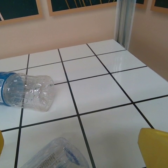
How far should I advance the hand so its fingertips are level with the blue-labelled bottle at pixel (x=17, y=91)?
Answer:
14.4 cm
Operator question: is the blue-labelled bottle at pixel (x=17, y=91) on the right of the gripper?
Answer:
no
